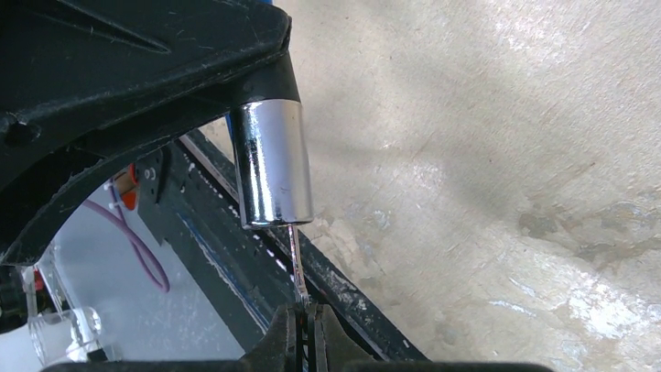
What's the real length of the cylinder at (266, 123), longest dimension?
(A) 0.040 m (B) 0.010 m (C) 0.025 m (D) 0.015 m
(A) 0.040 m
